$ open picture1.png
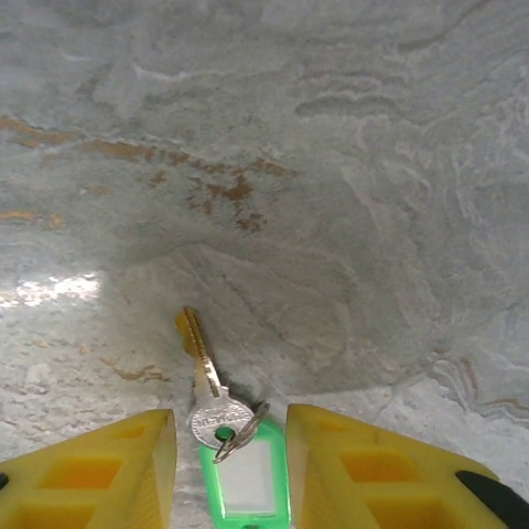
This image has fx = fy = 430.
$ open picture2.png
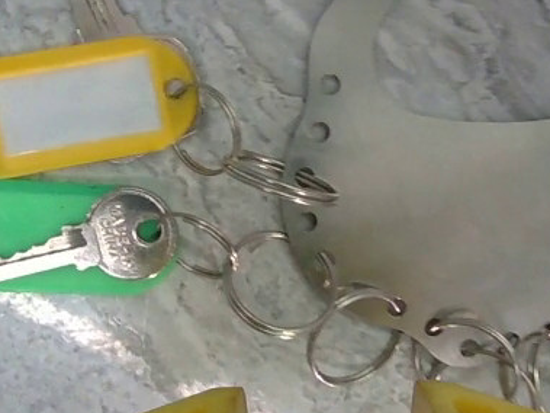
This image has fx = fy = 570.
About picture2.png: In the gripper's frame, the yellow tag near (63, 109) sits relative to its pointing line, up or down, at 4.1 centimeters up.
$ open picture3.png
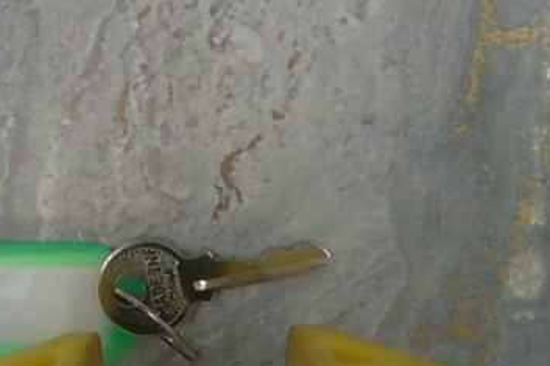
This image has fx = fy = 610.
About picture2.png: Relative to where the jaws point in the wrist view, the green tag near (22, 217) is 2.2 centimeters up.
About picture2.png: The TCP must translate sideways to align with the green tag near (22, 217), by 6.0 centimeters left.
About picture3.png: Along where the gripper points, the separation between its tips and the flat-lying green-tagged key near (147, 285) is 1.3 centimeters.
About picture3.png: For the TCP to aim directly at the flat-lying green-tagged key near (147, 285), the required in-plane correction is 0.8 centimeters left and 0.2 centimeters up.
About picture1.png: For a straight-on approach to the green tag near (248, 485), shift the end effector 0.5 centimeters right and 3.1 centimeters down.
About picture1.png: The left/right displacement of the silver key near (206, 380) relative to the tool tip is 0.6 centimeters left.
